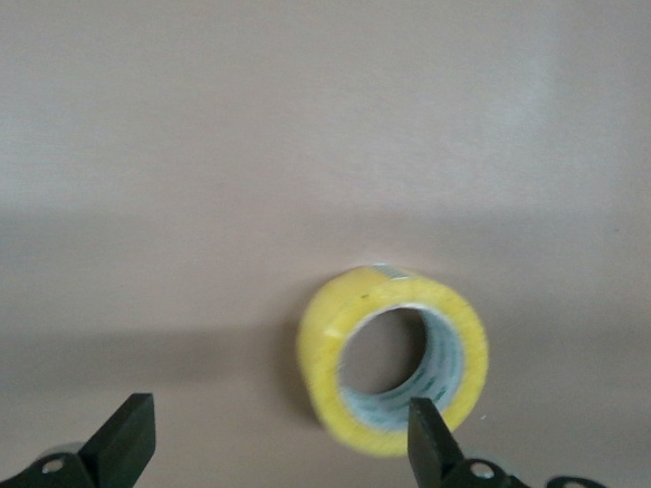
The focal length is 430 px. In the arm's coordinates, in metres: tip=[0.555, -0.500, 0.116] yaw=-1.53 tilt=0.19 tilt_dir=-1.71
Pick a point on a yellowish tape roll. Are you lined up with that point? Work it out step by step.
Yellowish tape roll: pixel (369, 422)
Going straight down, the gripper lands at: (259, 332)
Offset right in the image ≈ 0.059 m
Offset up in the image ≈ -0.045 m
Image right, in the arm's axes = (cos(yaw), sin(yaw)) = (cos(-1.53), sin(-1.53)) = (0.041, -0.999)
Image up, in the arm's axes = (-sin(yaw), cos(yaw)) = (0.999, 0.041)
Move = offset right * image right + offset up * image up = 0.059 * (0.041, -0.999) + (-0.045) * (0.999, 0.041) = (-0.043, -0.061) m
Goal = tip + move = (0.555, -0.500) + (-0.043, -0.061) = (0.512, -0.561) m
Distance to move = sqrt((-0.043)^2 + (-0.061)^2) = 0.075 m
Lined up (within 0.02 m)? 0.075 >= 0.02, so no
